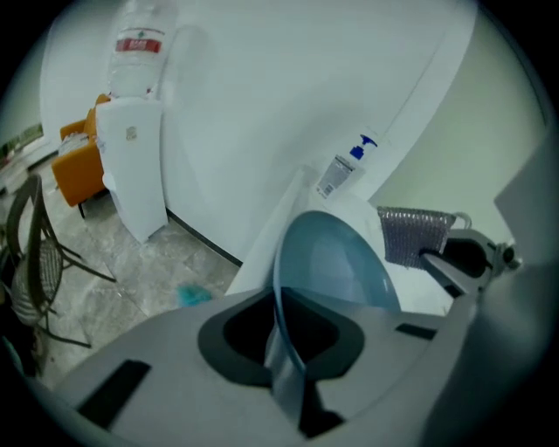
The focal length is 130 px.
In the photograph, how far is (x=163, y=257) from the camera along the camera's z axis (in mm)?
709

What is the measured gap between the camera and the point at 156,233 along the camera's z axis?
0.782m

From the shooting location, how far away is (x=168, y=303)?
1.819ft

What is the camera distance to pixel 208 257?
85.7cm

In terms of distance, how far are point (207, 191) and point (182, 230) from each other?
0.540m

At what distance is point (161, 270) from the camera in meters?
0.653

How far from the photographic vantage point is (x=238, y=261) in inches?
34.60

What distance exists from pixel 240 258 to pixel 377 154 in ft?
2.911

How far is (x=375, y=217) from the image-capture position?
393 mm

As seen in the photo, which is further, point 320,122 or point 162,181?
point 162,181

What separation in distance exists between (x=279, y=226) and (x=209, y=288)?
81.0 centimetres

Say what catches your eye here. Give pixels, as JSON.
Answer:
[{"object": "blue plate", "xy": [336, 263]}]

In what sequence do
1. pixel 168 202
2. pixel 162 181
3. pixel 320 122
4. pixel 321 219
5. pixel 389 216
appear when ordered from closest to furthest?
pixel 389 216 → pixel 321 219 → pixel 320 122 → pixel 162 181 → pixel 168 202

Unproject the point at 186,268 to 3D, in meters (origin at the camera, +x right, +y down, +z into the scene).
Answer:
(-0.611, 0.300, 0.742)

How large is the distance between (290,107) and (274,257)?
0.424m

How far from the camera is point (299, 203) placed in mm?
263

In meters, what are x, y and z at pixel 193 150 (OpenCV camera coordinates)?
(-0.393, -0.334, 0.499)

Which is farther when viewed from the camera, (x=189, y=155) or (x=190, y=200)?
(x=190, y=200)
